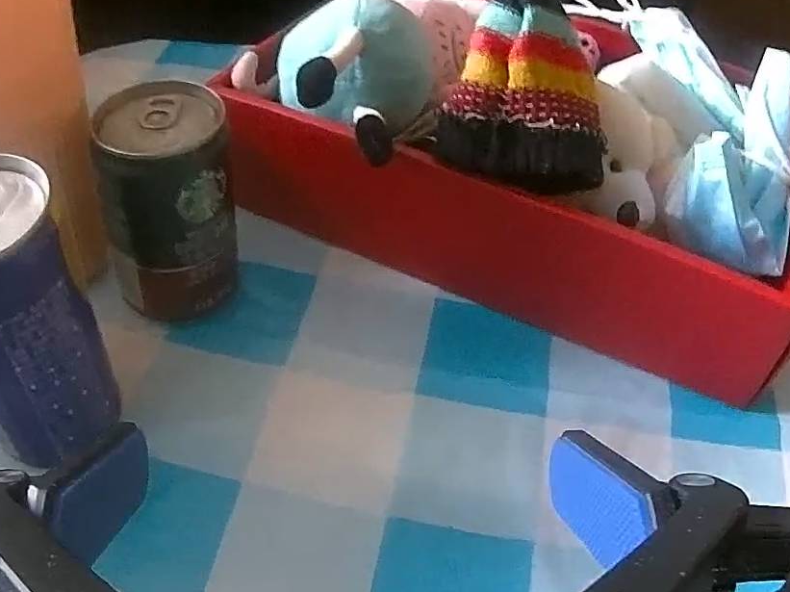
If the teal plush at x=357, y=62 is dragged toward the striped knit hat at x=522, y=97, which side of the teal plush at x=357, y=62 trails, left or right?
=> left
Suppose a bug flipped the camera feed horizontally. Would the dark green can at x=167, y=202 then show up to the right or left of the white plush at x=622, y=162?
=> right
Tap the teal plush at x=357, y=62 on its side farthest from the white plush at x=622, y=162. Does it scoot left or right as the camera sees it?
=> right
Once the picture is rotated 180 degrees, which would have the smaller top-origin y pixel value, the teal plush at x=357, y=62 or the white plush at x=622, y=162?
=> the white plush
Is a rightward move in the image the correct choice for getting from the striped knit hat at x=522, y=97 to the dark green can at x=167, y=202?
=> no
